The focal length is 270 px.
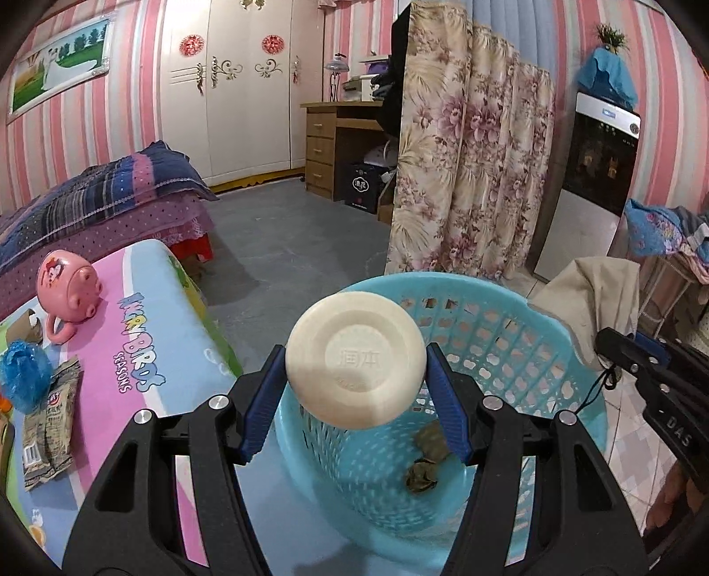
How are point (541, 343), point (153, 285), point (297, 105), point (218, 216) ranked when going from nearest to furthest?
point (541, 343) < point (153, 285) < point (218, 216) < point (297, 105)

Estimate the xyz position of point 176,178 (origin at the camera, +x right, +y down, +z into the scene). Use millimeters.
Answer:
(-633, -367, 775)

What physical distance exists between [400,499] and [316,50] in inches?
122.84

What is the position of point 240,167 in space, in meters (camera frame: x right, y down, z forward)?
(-1.025, -1.036, 2.172)

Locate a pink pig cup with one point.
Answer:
(68,292)

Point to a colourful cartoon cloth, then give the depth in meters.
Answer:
(146, 319), 0.205 meters

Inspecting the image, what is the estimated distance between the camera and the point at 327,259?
4.223 ft

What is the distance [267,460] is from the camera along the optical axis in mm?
130

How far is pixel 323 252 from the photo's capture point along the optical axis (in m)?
1.339

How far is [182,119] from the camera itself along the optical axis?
1588 millimetres

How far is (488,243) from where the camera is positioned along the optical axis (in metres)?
0.890

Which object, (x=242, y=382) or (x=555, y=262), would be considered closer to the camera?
(x=242, y=382)

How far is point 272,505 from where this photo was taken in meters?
0.106

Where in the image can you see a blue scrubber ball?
(24, 377)

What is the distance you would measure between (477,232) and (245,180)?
2.158 metres

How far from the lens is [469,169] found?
2.091ft

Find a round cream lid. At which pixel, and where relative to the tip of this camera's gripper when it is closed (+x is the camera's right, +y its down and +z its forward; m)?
[355, 359], offset (0.001, -0.005, -0.026)

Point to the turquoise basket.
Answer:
(509, 310)

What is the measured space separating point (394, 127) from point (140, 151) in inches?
96.24

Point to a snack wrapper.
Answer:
[51, 420]

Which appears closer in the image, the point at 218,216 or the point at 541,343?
the point at 541,343

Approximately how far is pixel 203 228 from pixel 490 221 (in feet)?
3.275

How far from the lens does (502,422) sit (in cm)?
6.2
